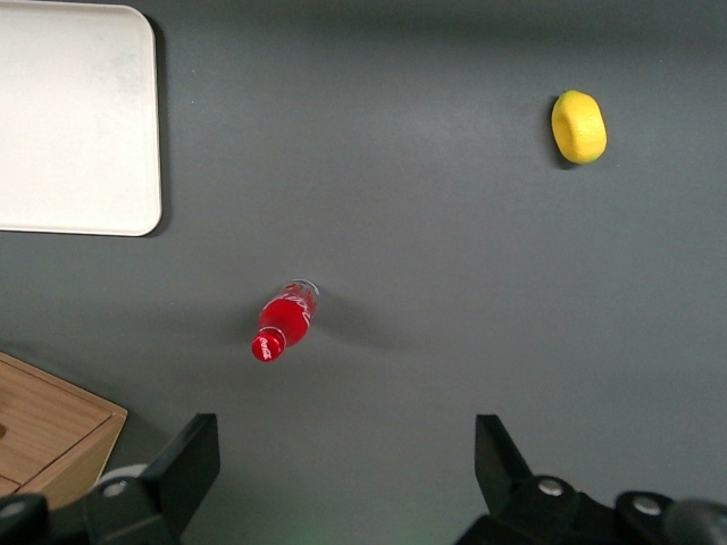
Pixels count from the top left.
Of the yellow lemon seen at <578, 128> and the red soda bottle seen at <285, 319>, the yellow lemon is less tall.
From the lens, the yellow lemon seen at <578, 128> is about 480 millimeters away.
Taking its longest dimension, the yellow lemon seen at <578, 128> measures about 84 millimeters.
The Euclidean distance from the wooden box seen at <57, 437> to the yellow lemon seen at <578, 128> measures 700 millimeters.
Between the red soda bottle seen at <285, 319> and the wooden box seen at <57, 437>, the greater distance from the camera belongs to the wooden box.
